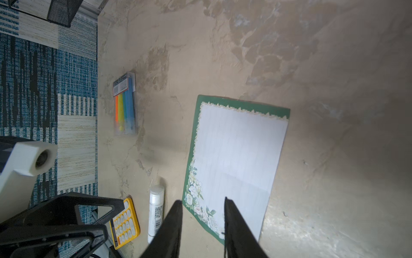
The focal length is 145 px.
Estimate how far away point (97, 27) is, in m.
0.523
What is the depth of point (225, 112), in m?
0.188
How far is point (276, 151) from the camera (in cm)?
15.1
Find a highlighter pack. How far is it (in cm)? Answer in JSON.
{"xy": [124, 104], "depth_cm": 34.7}
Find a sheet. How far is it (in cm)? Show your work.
Location: (236, 156)
Edge pixels: (220, 243), (244, 100)
Apparent size = sqrt((244 - 220)^2 + (243 - 100)^2) = 145 px
Real size ≈ 17.8 cm
Distance from the camera = focal length * real size / apparent size = 145 * 17.8 / 145 = 17.8 cm
